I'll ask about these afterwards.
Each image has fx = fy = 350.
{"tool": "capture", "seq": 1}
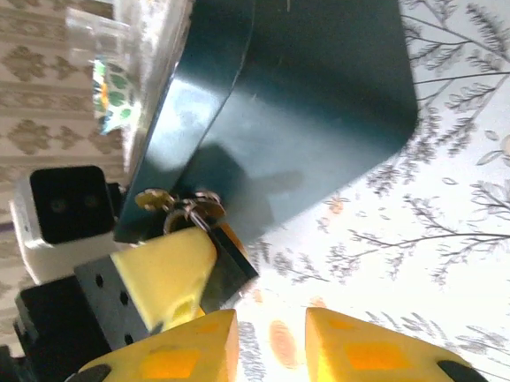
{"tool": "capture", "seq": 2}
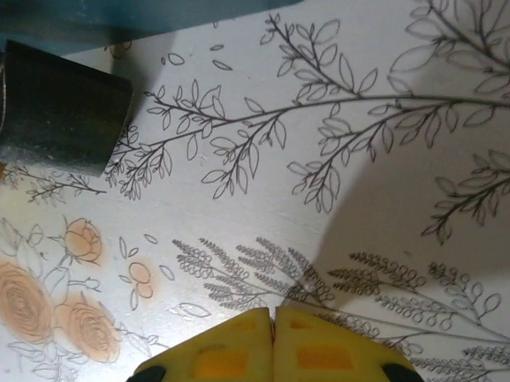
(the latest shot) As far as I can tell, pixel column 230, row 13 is 8.3 centimeters from the camera.
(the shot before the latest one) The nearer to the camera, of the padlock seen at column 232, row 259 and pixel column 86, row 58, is the padlock seen at column 232, row 259.
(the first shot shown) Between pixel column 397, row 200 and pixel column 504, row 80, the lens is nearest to pixel column 504, row 80.
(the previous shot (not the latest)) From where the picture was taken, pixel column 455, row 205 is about 14.1 centimeters away.
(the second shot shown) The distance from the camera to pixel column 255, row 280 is 10.0 centimeters.
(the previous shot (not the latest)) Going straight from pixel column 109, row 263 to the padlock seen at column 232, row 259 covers 4.6 centimeters.
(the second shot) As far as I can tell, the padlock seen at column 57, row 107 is 8.6 centimeters from the camera.
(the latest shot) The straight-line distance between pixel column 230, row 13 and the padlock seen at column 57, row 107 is 4.8 centimeters.
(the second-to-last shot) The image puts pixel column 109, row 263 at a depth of 13.1 centimeters.
